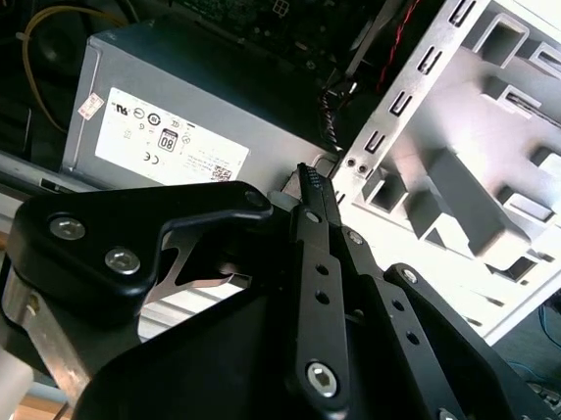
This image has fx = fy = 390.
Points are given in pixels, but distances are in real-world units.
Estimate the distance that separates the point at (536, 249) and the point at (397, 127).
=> Roughly 348 millimeters.
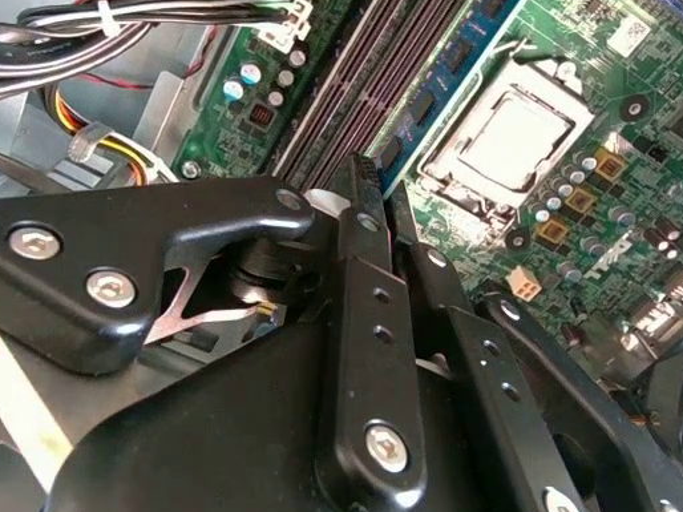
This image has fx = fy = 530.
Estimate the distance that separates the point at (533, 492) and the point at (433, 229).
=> Roughly 184 millimeters.
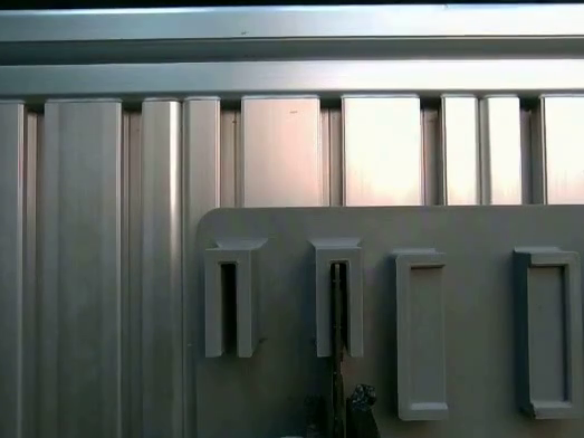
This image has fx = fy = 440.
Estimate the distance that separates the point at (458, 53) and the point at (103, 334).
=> Roughly 179 millimeters.
